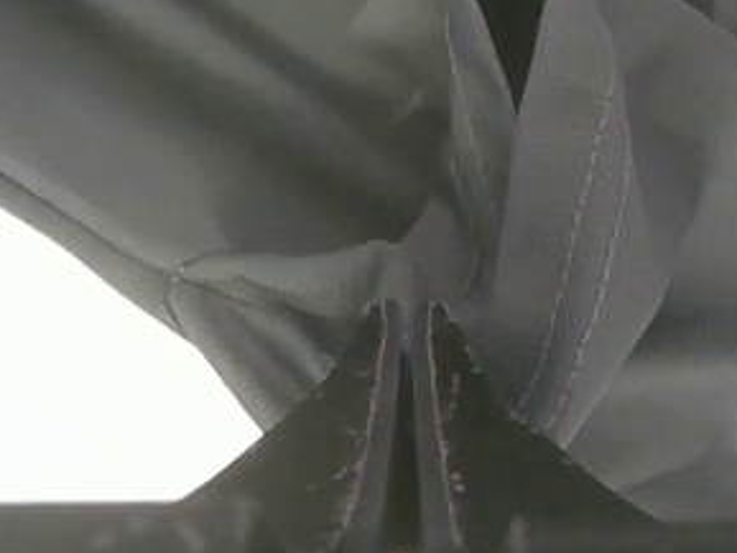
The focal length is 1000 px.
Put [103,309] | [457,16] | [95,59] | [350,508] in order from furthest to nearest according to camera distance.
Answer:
[103,309] > [95,59] > [457,16] > [350,508]

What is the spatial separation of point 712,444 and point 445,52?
10.8cm

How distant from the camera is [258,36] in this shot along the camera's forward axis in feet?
0.757

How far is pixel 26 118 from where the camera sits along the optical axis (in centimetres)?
23.6

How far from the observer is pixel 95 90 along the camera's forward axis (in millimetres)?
240

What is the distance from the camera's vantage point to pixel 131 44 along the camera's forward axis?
24.2cm

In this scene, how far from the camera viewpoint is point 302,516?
0.077 meters

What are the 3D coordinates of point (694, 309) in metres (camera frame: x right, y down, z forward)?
(0.072, 0.007, 0.217)

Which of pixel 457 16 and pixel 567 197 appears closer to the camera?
pixel 567 197

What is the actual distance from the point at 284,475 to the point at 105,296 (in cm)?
21.1

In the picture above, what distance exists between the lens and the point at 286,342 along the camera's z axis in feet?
0.691

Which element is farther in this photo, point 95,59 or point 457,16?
point 95,59

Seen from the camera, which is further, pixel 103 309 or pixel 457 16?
pixel 103 309

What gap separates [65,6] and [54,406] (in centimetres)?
12.7

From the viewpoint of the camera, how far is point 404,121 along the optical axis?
0.228 meters

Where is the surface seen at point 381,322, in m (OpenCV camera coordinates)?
(0.002, 0.006, 0.136)

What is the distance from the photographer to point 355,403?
0.106 meters

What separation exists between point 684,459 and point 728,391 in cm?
2.3

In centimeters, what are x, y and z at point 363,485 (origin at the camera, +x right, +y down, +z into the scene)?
(0.0, 1.8, 8.5)

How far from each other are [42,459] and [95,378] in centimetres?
4.3

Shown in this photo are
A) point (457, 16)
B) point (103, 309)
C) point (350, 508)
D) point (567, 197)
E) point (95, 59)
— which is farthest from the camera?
point (103, 309)

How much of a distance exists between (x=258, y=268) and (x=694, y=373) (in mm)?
98

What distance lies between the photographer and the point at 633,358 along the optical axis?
0.732 ft
